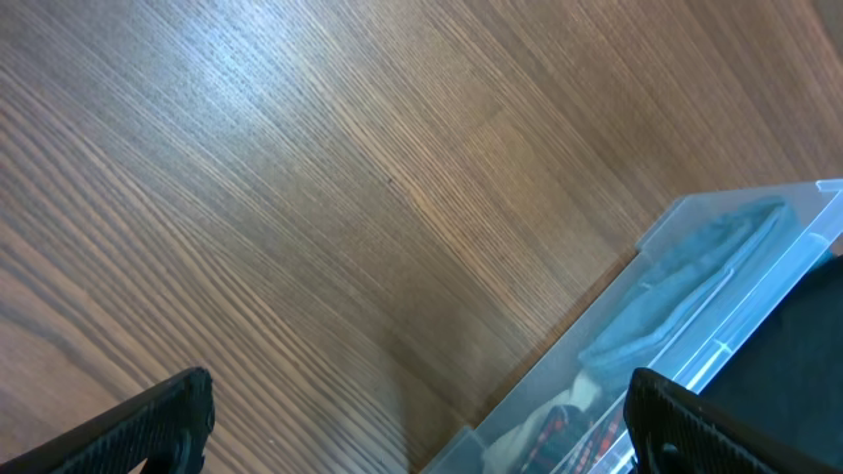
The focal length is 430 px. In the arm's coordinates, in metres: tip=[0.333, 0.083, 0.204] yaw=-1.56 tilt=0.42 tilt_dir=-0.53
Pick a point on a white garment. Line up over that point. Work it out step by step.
White garment: at (502, 454)
Where the gripper would land: (353, 255)
Gap right in the picture: about 0.102 m
Gap up in the picture: about -0.143 m
Picture right, in the arm's axes = (cos(yaw), sin(yaw)) = (cos(-1.56), sin(-1.56)) = (0.011, -1.000)
Picture up, in the arm's axes = (-sin(yaw), cos(yaw)) = (1.000, 0.011)
Move = gap right * picture right + gap up * picture up = 0.102 * (0.011, -1.000) + (-0.143) * (1.000, 0.011) = (-0.142, -0.104) m
Target = tip + move = (0.333, 0.083) + (-0.142, -0.104) = (0.191, -0.021) m
Distance to move = sqrt((-0.142)^2 + (-0.104)^2) = 0.176 m
Lined up before the move (within 0.02 m)? 0.176 >= 0.02, so no
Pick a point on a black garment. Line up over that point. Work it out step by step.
Black garment: at (777, 386)
Where the gripper would land: (353, 255)
Gap right in the picture: about 0.249 m
Gap up in the picture: about -0.072 m
Picture right, in the arm's axes = (cos(yaw), sin(yaw)) = (cos(-1.56), sin(-1.56)) = (0.011, -1.000)
Picture up, in the arm's axes = (-sin(yaw), cos(yaw)) = (1.000, 0.011)
Move = gap right * picture right + gap up * picture up = 0.249 * (0.011, -1.000) + (-0.072) * (1.000, 0.011) = (-0.069, -0.250) m
Target = tip + move = (0.333, 0.083) + (-0.069, -0.250) = (0.264, -0.167) m
Distance to move = sqrt((-0.069)^2 + (-0.250)^2) = 0.259 m
Lined up before the move (within 0.02 m)? 0.259 >= 0.02, so no
